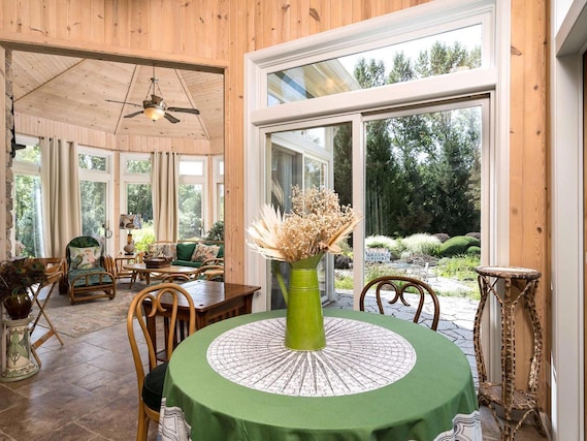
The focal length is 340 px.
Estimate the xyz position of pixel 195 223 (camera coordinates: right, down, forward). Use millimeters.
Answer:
(-2434, 77, 8328)

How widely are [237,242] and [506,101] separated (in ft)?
7.65

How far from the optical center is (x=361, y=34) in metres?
2.70

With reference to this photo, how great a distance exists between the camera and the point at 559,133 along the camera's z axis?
6.22 ft

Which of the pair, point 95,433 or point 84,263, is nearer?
point 95,433

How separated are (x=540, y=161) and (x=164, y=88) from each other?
6618mm

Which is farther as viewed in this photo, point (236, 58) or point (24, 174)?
point (24, 174)

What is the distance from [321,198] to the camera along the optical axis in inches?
51.1

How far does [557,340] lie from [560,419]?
0.41m

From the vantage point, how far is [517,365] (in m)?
2.22

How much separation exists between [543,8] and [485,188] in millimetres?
1146

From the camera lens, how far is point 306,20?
9.49ft

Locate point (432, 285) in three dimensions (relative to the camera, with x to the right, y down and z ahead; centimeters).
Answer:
(107, 50, 264)

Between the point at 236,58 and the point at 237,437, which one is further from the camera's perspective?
the point at 236,58

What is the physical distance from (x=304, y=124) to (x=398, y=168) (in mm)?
905

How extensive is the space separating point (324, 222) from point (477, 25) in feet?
7.00

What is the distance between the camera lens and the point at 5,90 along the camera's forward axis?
2.92m

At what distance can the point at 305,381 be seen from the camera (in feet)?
3.51

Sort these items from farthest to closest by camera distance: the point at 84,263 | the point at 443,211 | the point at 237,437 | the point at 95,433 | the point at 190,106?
the point at 190,106, the point at 84,263, the point at 443,211, the point at 95,433, the point at 237,437

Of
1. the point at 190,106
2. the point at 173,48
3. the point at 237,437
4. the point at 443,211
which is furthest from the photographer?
the point at 190,106

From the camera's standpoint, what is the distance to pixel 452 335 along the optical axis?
2655 mm

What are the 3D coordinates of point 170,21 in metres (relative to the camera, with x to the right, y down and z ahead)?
(-1.13, -1.83, 3.08)

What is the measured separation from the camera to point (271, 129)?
10.2 ft
